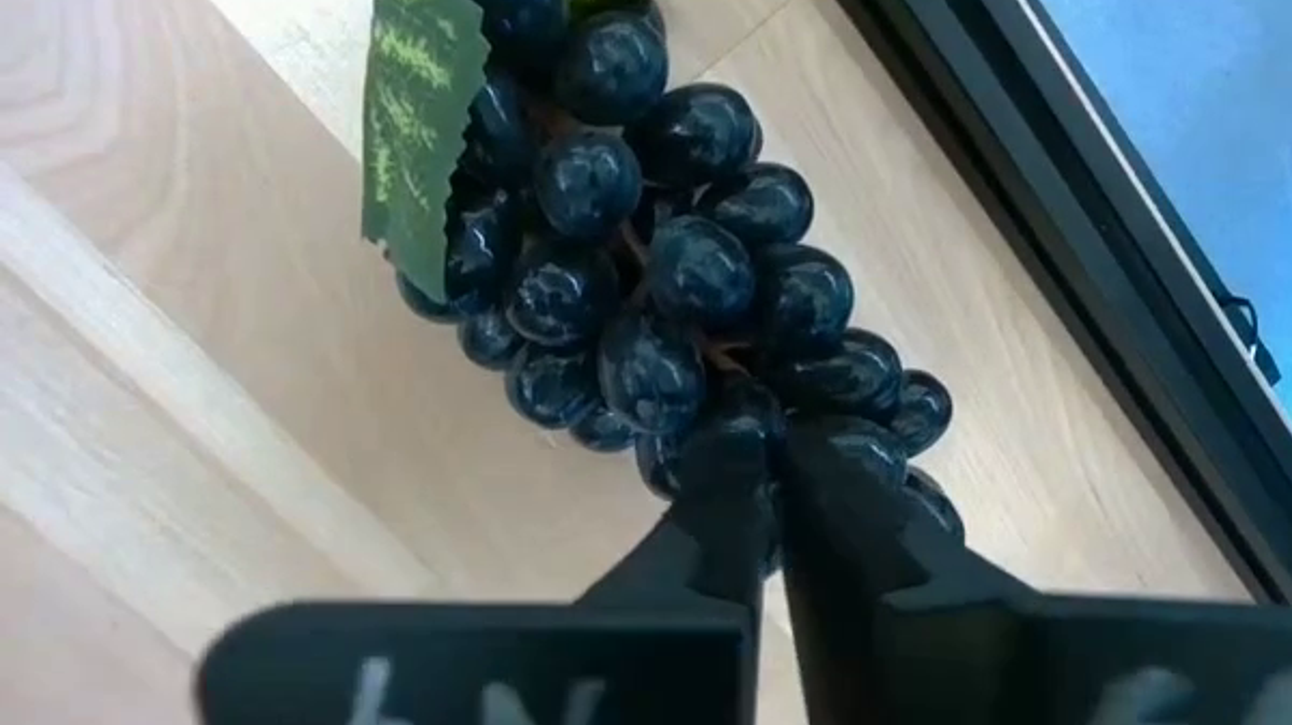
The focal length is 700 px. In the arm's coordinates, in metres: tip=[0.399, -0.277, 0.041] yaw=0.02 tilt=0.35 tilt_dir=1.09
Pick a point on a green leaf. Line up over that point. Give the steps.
Green leaf: at (420, 117)
Spot straight below the gripper: (699, 429)
Offset right in the image ≈ -0.049 m
Offset up in the image ≈ 0.054 m
Image right, in the arm's axes = (cos(yaw), sin(yaw)) = (cos(0.02), sin(0.02)) = (1.000, 0.020)
Image up, in the arm's axes = (-sin(yaw), cos(yaw)) = (-0.020, 1.000)
Move = offset right · image right + offset up · image up = -0.049 · (1.000, 0.020) + 0.054 · (-0.020, 1.000) = (-0.050, 0.053) m
Goal = tip + move = (0.399, -0.277) + (-0.050, 0.053) = (0.349, -0.224) m
Length of the move = √((-0.050)² + 0.053²) = 0.073 m
Lined up before the move (within 0.02 m)? 0.073 ≥ 0.02, so no
